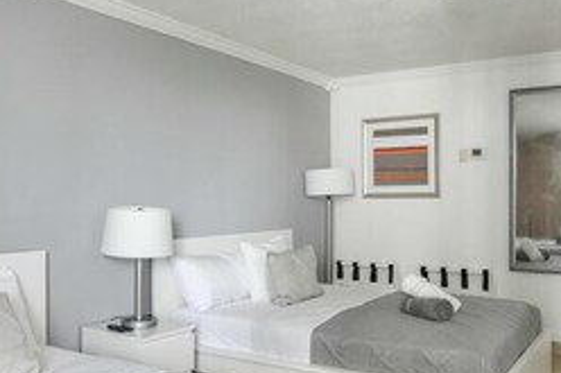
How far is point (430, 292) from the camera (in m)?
3.691
